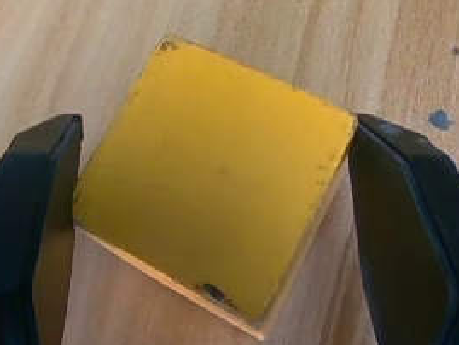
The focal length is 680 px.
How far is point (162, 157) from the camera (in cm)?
12.0
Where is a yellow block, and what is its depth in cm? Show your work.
Position in the image: (210, 193)
Endpoints: (160, 280), (263, 71)
Size in pixels = sqrt((263 - 160)^2 + (280 - 71)^2) = 233 px
Physical size ≈ 4.1 cm
Depth = focal length * physical size / size in pixels = 680 * 4.1 / 233 = 12.0 cm
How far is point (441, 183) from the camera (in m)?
0.099
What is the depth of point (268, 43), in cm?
16.8
